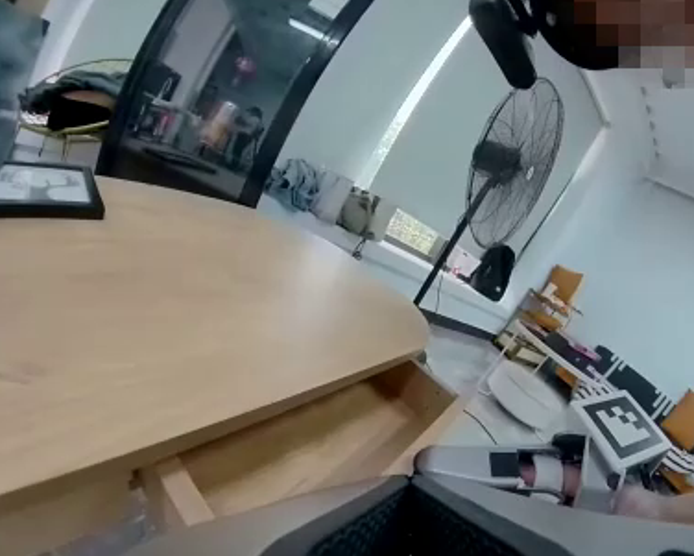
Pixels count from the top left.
Question: I'd like the distance from the camera to the drawer seen at (301, 447). (Unit: centimeters) Round it. Spell it out.
Answer: twenty-five centimetres

Question: Estimate the distance between the camera and the spot at (346, 403). (Unit: centimeters) Round it. Spell it out.
Answer: thirty-three centimetres

Question: At what distance from the camera does the spot at (333, 209) appear? (Unit: centimeters) Round it. Spell it out.
Answer: one hundred forty-two centimetres

Question: Could you estimate how far the spot at (506, 143) is from the camera? (Unit: centimeters) Round it. Spell it out.
Answer: one hundred two centimetres

Question: does the camera sit more than 330 centimetres from the spot at (355, 139)
Yes or no?
Answer: no

